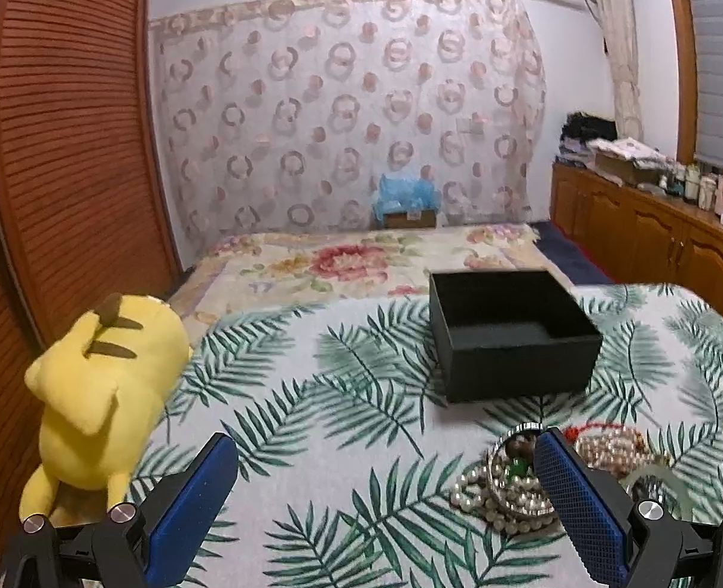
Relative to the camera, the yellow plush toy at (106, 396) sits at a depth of 41.8 centimetres.
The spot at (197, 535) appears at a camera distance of 7.2 centimetres.
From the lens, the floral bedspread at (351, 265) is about 125.7 centimetres away.
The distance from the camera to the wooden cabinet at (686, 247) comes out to 104.7 centimetres.
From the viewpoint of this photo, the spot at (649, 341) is 30.9 centimetres away.
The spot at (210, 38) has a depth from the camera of 164.1 centimetres.
